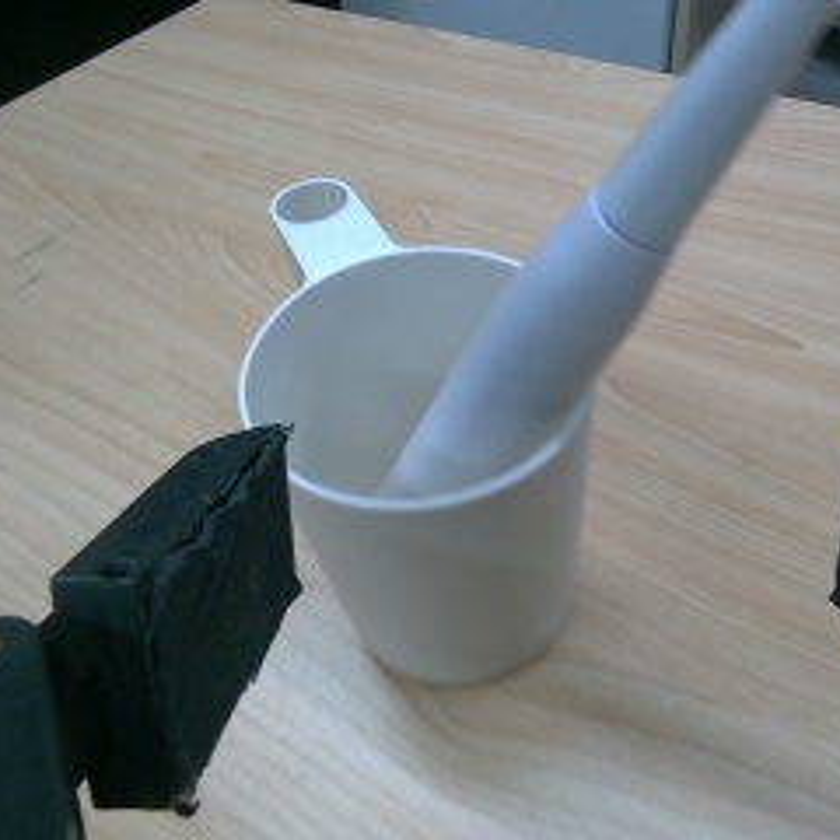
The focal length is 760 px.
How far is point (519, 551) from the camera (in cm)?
17.0
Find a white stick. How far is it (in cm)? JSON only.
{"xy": [561, 316], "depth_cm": 14.2}
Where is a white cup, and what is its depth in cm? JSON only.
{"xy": [449, 565], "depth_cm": 16.3}
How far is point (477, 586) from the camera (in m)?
0.172
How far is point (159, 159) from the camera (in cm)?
41.4
